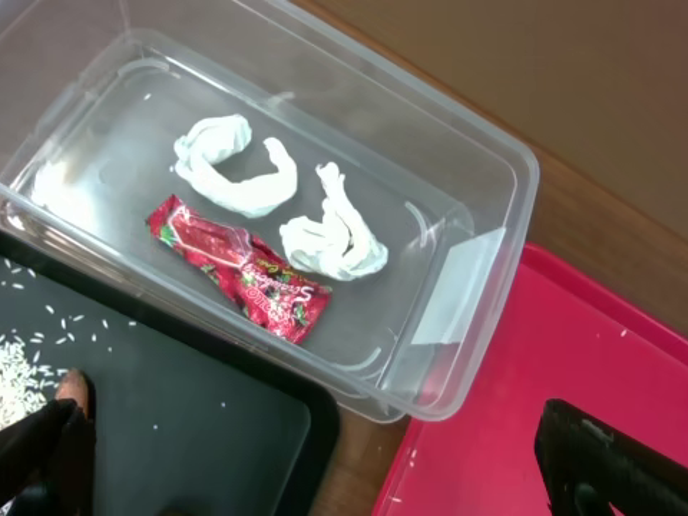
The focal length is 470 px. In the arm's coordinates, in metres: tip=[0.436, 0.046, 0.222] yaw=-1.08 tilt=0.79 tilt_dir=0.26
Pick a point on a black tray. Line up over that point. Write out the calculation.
Black tray: at (235, 450)
Where the gripper would land: (234, 412)
Error right in the image ≈ 0.002 m
Error up in the image ≈ -0.024 m
Image right, in the arm's axes = (cos(yaw), sin(yaw)) = (cos(-1.08), sin(-1.08)) = (0.471, -0.882)
Image up, in the arm's axes = (-sin(yaw), cos(yaw)) = (0.882, 0.471)
Move = error right * image right + error up * image up = 0.002 * (0.471, -0.882) + (-0.024) * (0.882, 0.471) = (-0.020, -0.013) m
Target = tip + move = (0.436, 0.046) + (-0.020, -0.013) = (0.416, 0.033) m
Distance to move = sqrt((-0.020)^2 + (-0.013)^2) = 0.024 m
Already lined up (within 0.02 m)? 0.024 >= 0.02, so no
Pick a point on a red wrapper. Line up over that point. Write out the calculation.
Red wrapper: at (280, 300)
Where the gripper would land: (234, 412)
Error right in the image ≈ 0.026 m
Error up in the image ≈ 0.074 m
Image right, in the arm's axes = (cos(yaw), sin(yaw)) = (cos(-1.08), sin(-1.08)) = (0.471, -0.882)
Image up, in the arm's axes = (-sin(yaw), cos(yaw)) = (0.882, 0.471)
Move = error right * image right + error up * image up = 0.026 * (0.471, -0.882) + 0.074 * (0.882, 0.471) = (0.078, 0.012) m
Target = tip + move = (0.436, 0.046) + (0.078, 0.012) = (0.514, 0.058) m
Distance to move = sqrt(0.078^2 + 0.012^2) = 0.079 m
Already lined up (within 0.02 m)? 0.079 >= 0.02, so no
